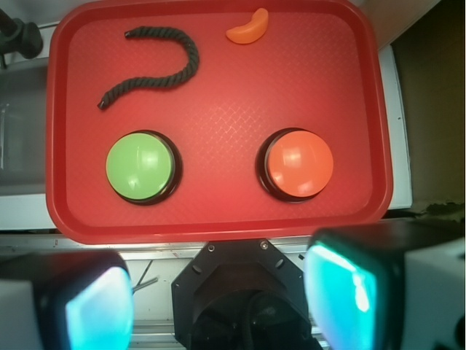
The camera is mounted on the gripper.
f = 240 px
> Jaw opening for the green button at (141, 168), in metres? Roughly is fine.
0.07 metres
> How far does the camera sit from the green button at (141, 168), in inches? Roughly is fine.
10 inches
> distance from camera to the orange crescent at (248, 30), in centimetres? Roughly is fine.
28 centimetres
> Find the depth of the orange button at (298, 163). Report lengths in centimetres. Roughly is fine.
25 centimetres
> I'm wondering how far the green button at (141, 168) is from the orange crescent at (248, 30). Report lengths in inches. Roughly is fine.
8 inches
